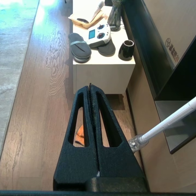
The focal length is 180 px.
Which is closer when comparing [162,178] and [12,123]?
[162,178]

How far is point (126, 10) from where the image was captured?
4.531ft

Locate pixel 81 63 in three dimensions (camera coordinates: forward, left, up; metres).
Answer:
(1.077, 0.109, 0.216)

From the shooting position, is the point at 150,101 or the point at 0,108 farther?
the point at 0,108

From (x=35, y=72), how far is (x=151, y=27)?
101.7 cm

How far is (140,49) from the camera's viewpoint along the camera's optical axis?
1.161m

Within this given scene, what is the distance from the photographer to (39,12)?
212.4 cm

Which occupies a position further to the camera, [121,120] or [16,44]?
[16,44]

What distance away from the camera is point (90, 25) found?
1282 millimetres

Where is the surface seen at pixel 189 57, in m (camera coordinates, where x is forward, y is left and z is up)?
(0.777, -0.375, 0.168)

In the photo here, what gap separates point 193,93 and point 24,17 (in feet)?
6.571

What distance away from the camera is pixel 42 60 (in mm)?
1630

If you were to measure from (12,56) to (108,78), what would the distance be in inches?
40.41

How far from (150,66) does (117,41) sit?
33.0 cm

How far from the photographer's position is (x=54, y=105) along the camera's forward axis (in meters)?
1.346

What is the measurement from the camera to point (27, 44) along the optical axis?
174.4 cm

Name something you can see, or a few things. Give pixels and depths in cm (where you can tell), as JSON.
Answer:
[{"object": "floor", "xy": [36, 114], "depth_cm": 128.0}, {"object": "cloth", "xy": [79, 134]}]

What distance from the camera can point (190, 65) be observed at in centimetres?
81.6
